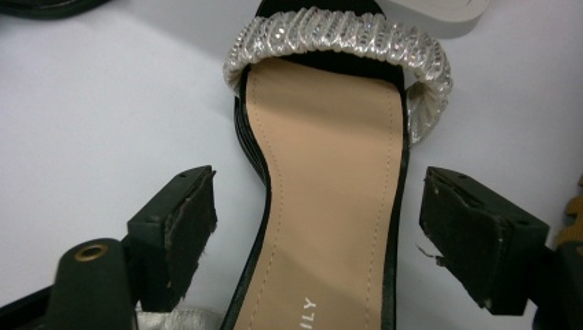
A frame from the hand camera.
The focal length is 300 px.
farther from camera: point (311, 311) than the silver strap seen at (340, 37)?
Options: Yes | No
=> No
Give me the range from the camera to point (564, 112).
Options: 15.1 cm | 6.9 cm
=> 15.1 cm
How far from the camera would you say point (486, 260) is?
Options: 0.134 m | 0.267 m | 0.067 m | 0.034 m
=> 0.067 m
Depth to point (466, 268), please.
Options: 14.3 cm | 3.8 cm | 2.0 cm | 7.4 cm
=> 7.4 cm
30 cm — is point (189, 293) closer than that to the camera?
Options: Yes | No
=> Yes
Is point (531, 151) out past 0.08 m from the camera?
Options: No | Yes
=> Yes
